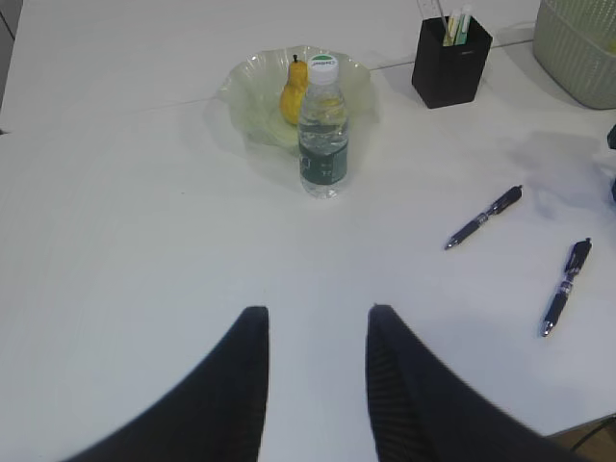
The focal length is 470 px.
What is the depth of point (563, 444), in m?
0.430
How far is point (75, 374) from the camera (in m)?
0.464
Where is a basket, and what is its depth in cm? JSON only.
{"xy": [574, 47], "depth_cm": 67.8}
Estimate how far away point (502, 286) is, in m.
0.515
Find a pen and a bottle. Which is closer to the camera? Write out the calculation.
Pen: at (512, 196), depth: about 58.4 cm
Bottle: at (323, 115), depth: about 51.0 cm
Comparison: 51.0 < 58.4
Closer: bottle
